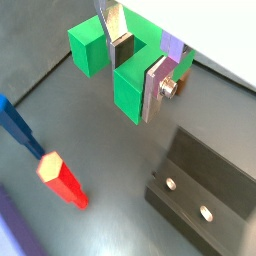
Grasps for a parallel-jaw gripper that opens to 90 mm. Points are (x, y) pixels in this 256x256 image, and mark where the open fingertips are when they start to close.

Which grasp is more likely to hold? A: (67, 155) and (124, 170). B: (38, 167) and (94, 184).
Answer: B

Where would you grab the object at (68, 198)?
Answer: [[47, 203], [77, 160]]

